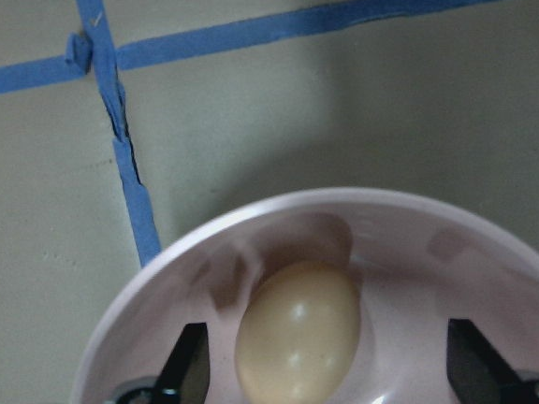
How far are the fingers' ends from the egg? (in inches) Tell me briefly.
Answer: Something like 0.8 inches.
